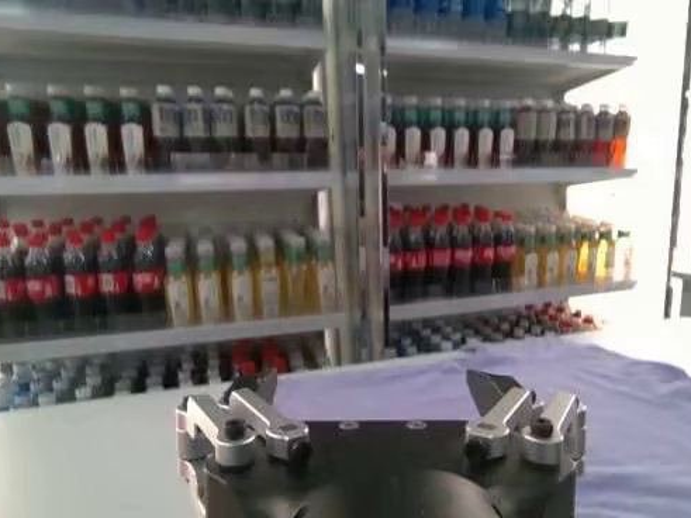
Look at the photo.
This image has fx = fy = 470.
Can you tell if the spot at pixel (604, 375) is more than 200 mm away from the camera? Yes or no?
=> Yes.
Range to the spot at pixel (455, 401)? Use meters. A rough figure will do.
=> About 0.46 m.
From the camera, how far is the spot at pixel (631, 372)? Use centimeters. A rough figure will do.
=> About 50 cm.
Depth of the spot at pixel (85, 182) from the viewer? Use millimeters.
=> About 632 mm.
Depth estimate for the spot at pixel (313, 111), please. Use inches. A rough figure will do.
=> About 28 in.
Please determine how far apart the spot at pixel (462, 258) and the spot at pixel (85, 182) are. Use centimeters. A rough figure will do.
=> About 60 cm.
